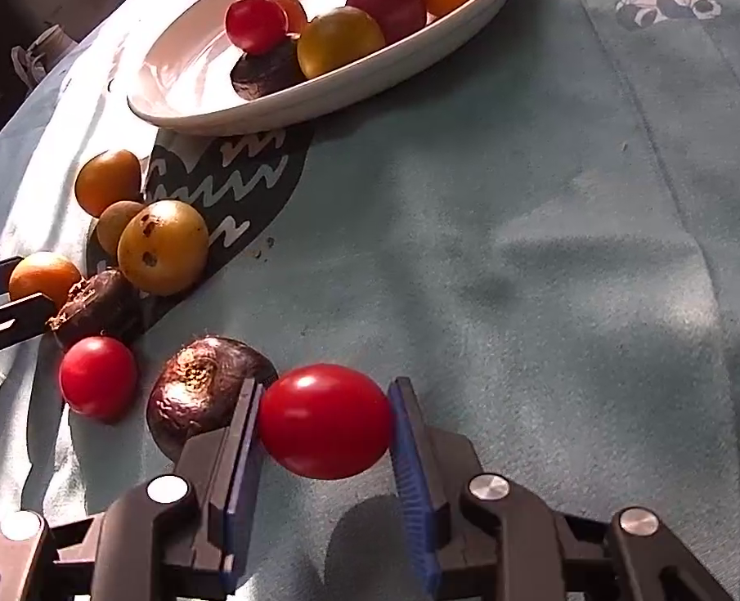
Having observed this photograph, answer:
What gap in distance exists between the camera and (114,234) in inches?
8.49

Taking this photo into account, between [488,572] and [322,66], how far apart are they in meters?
0.198

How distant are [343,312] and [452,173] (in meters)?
0.062

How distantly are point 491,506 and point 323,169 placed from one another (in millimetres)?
158

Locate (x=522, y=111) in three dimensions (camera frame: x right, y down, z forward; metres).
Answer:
(0.059, -0.071, 0.177)

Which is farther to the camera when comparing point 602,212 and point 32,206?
point 32,206

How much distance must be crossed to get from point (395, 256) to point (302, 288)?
3.6cm

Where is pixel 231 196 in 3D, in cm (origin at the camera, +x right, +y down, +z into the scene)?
(-6.3, -4.8, 22.2)

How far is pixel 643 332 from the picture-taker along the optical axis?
0.110 metres

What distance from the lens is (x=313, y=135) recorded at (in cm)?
21.5

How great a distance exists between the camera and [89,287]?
0.615 ft

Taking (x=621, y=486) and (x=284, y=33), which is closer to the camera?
(x=621, y=486)

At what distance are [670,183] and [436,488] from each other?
0.388 feet

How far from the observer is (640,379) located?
0.105 m

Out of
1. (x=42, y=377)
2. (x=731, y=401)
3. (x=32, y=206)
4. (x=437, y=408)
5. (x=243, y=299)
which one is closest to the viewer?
(x=731, y=401)

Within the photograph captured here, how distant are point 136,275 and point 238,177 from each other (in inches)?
2.78

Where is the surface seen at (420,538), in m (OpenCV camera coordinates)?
(0.009, 0.039, 0.076)

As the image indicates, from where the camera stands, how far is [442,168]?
17.5 centimetres

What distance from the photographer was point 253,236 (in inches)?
7.92

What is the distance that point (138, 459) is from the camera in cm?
15.8

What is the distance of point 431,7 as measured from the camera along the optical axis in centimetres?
21.7

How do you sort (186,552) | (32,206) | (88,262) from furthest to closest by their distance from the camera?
1. (32,206)
2. (88,262)
3. (186,552)
